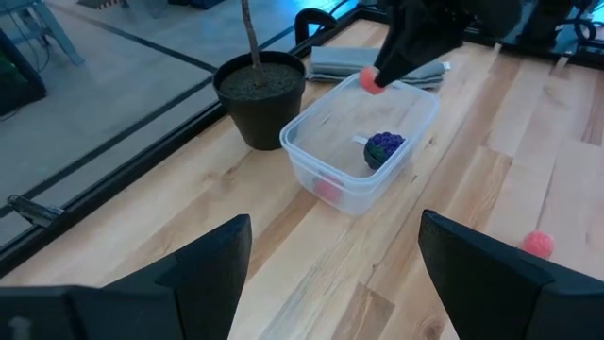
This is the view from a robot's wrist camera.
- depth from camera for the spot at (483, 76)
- 21.0 inches
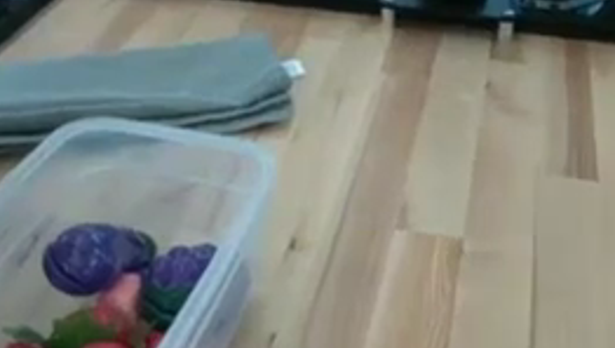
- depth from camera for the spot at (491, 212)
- 19.4 inches
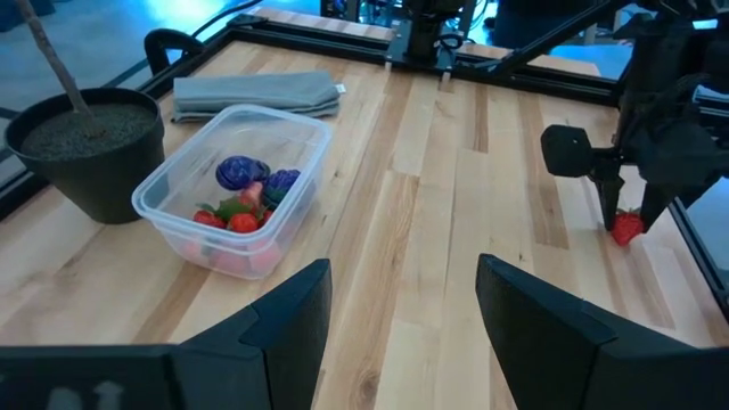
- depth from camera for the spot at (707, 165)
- 12.3 inches
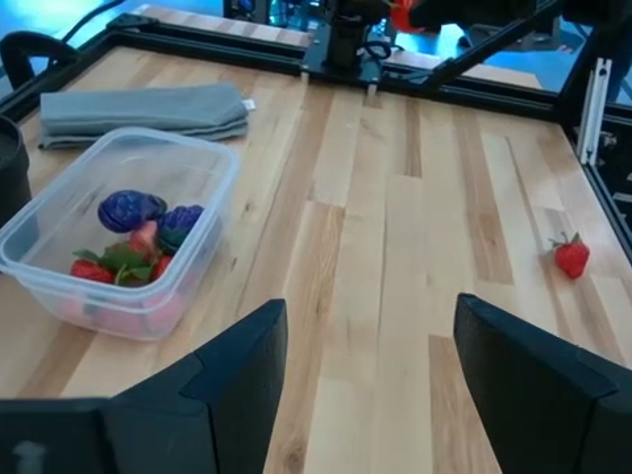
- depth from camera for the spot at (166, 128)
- 20.7 inches
